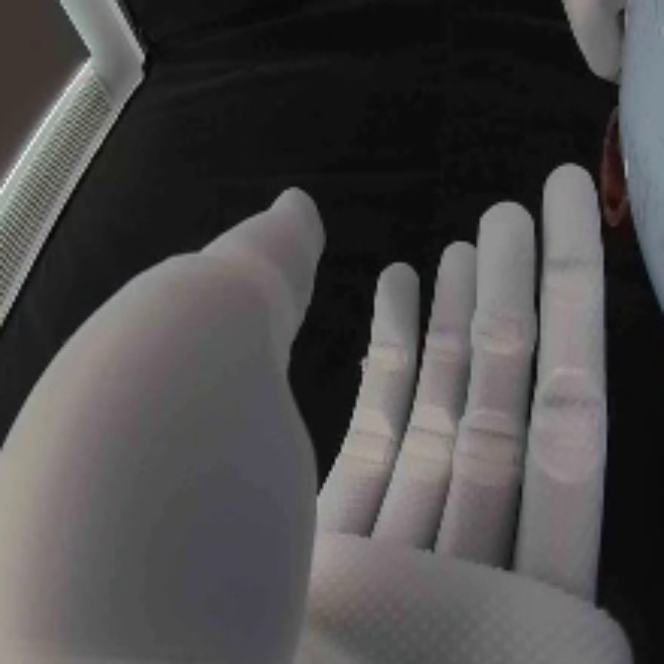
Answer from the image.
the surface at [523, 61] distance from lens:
92 cm.
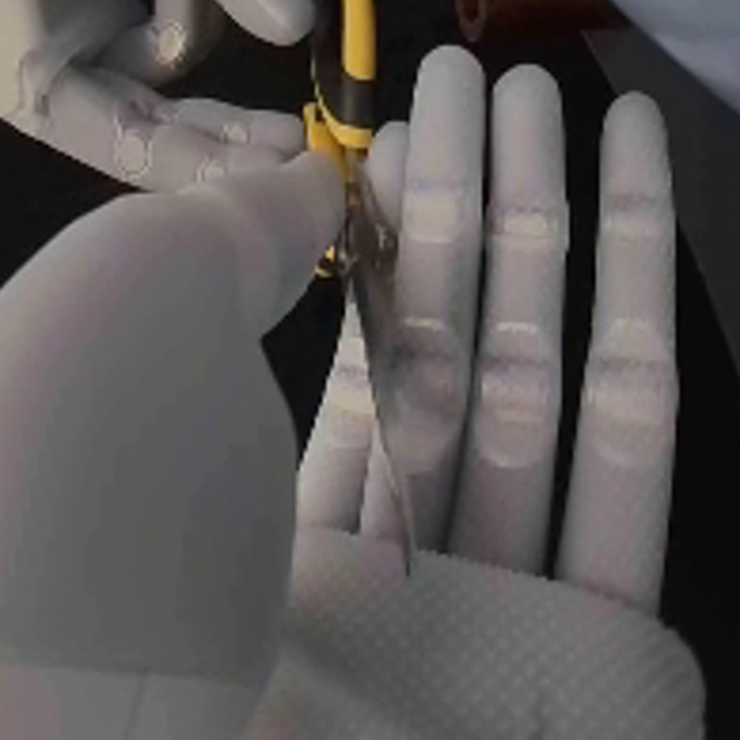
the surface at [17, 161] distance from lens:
85 cm.
